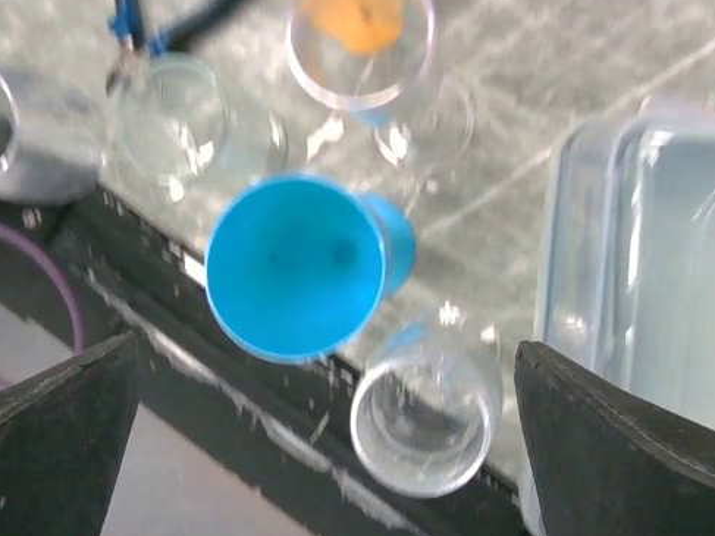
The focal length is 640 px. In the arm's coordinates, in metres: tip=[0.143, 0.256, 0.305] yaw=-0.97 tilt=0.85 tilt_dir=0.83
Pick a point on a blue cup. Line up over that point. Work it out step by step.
Blue cup: pixel (309, 256)
Where the gripper would land: (453, 276)
Error right in the picture ≈ -0.076 m
Error up in the picture ≈ 0.016 m
Picture right, in the arm's axes = (cos(yaw), sin(yaw)) = (cos(-0.97), sin(-0.97)) = (0.565, -0.825)
Picture up, in the arm's axes = (-sin(yaw), cos(yaw)) = (0.825, 0.565)
Move = error right × picture right + error up × picture up = -0.076 × (0.565, -0.825) + 0.016 × (0.825, 0.565) = (-0.030, 0.072) m
New position = tip + move = (0.143, 0.256) + (-0.030, 0.072) = (0.113, 0.328) m
Length of the move = √((-0.030)² + 0.072²) = 0.078 m
Lined up to begin with (within 0.02 m)? 0.078 ≥ 0.02, so no
